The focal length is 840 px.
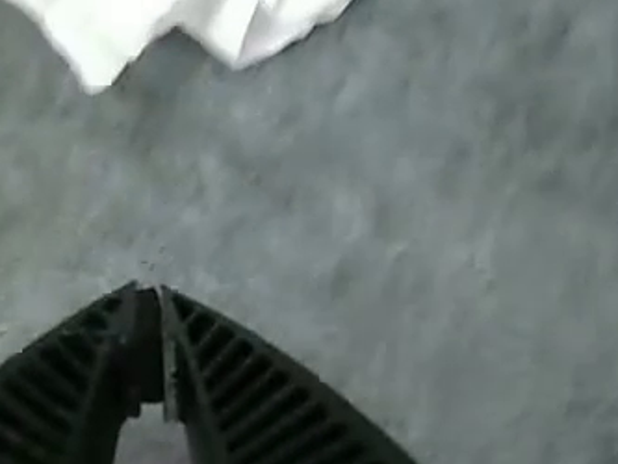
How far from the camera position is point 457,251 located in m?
0.243

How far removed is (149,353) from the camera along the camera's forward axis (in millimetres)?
124

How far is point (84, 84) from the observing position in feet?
0.701

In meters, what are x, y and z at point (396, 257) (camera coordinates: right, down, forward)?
(0.024, 0.007, 0.242)

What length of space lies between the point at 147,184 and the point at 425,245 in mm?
80

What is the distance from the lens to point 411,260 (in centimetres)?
24.3

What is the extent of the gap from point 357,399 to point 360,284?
41 millimetres

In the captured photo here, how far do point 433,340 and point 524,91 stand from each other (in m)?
0.078

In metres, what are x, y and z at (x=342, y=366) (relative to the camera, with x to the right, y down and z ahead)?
(0.010, 0.040, 0.259)

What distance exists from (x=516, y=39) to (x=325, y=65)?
0.156 feet

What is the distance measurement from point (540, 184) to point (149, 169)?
106mm

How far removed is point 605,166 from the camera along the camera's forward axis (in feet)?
0.766

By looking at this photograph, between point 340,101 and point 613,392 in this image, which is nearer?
point 340,101

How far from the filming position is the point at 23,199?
8.94 inches

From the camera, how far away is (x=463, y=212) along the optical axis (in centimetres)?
23.7

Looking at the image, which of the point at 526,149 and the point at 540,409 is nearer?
the point at 526,149

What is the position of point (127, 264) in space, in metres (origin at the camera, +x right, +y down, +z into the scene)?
(-0.052, 0.009, 0.239)

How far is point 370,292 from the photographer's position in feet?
0.811

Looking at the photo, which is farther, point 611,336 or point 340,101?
point 611,336

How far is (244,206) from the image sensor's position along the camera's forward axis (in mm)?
233

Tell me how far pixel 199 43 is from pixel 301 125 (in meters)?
0.034
